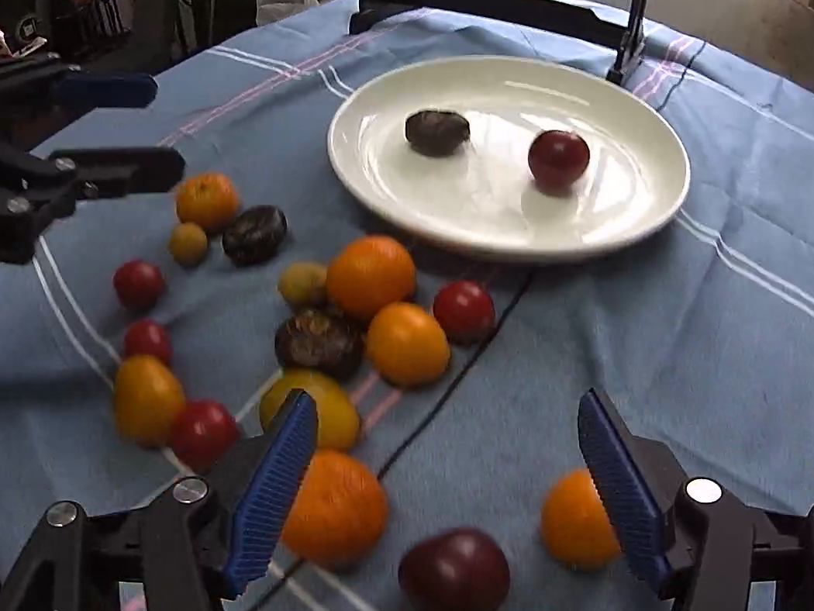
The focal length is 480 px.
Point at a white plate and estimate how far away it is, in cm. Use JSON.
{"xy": [664, 181], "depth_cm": 30.3}
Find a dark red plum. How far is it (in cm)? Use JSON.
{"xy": [557, 159], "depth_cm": 29.0}
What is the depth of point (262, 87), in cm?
43.5
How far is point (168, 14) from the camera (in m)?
1.52
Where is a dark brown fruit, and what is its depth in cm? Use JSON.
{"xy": [437, 132], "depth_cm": 32.2}
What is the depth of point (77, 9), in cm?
249.8
